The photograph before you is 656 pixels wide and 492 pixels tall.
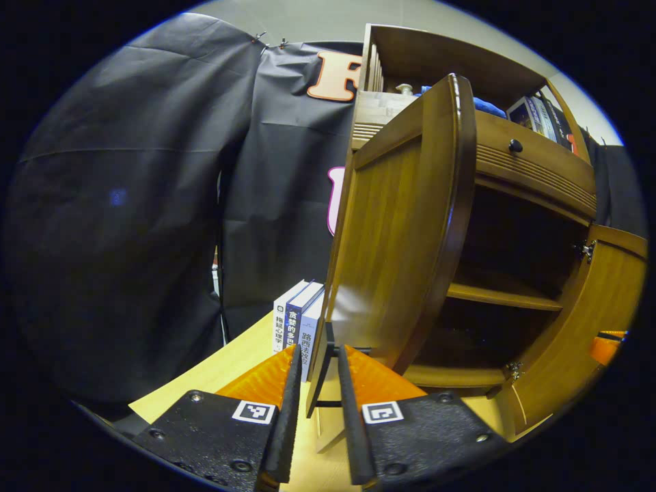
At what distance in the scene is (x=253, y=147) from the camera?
0.585 metres

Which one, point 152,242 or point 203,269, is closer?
point 152,242

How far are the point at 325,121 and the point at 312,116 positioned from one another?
0.159 feet

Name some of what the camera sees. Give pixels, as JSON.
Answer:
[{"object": "dark handle", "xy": [329, 366]}]

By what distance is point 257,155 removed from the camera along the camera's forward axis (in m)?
0.599

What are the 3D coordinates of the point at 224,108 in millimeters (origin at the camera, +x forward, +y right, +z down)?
(459, -297, -454)

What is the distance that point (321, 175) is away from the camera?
678mm

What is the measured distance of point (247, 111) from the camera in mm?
531

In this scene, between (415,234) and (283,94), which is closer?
(415,234)

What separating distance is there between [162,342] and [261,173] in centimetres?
72.4

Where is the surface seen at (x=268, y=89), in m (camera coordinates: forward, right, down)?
(0.560, -0.204, -0.625)

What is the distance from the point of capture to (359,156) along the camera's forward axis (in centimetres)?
29.6

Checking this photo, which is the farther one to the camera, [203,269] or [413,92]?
[203,269]

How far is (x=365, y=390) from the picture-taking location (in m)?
0.081

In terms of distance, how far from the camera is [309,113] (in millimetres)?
613

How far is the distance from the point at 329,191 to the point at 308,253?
0.828 ft

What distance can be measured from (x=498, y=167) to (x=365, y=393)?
1.219ft

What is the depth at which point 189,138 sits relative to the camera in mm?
399
